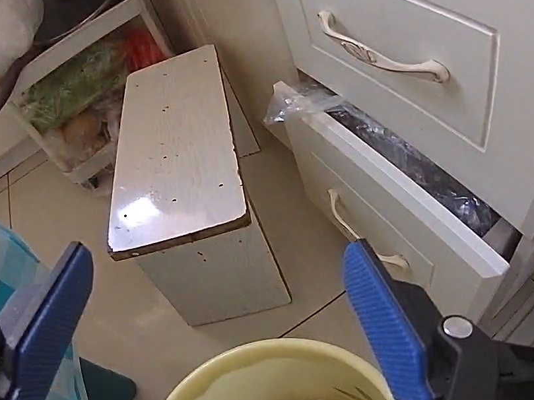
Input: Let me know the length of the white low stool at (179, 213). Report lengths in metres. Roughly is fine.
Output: 0.44 metres
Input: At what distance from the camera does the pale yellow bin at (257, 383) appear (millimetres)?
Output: 349 millimetres
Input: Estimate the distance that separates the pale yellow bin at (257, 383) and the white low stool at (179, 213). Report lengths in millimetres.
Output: 203 millimetres
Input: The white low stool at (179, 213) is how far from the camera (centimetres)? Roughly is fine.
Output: 45 centimetres
